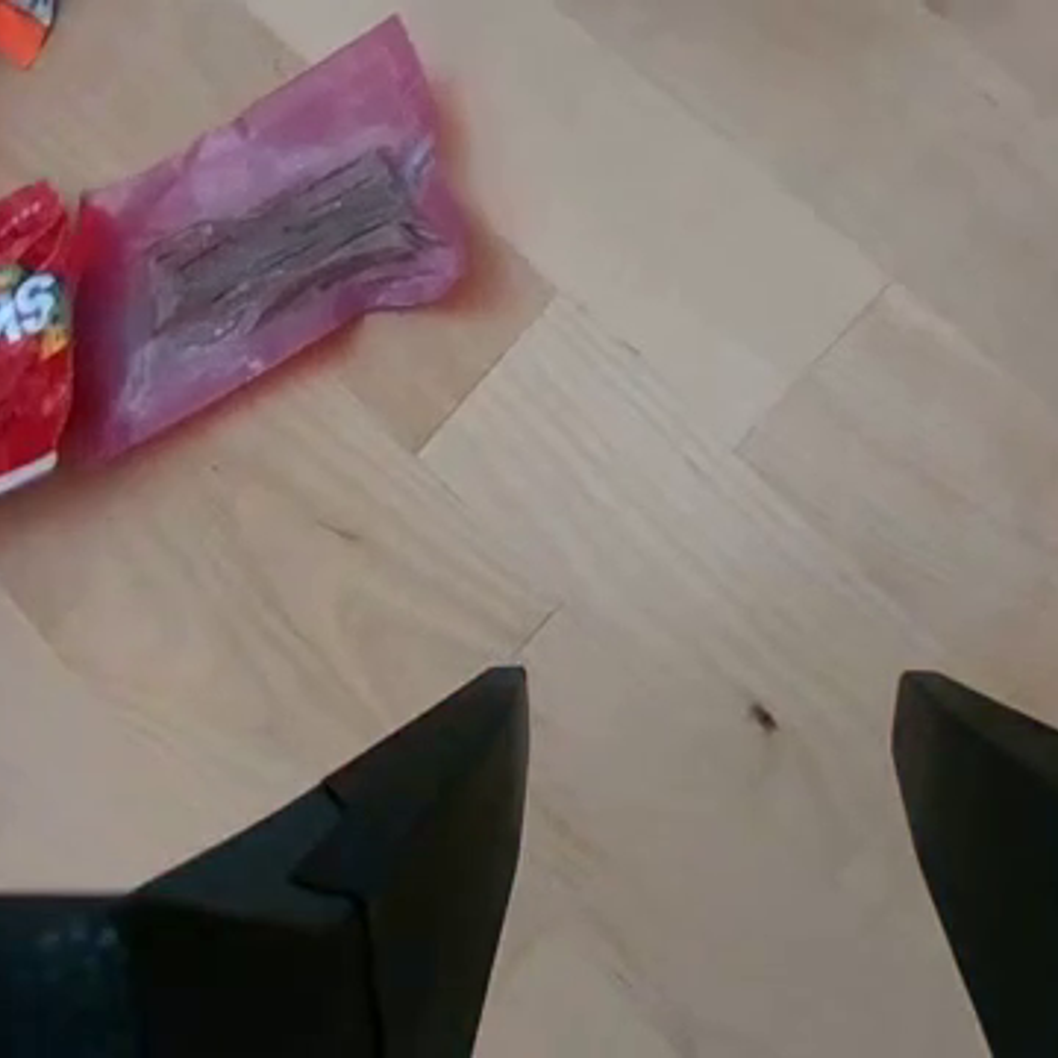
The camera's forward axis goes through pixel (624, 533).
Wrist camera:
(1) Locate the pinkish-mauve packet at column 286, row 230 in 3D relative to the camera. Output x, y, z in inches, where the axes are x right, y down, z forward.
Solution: (-3.1, -2.7, 8.5)
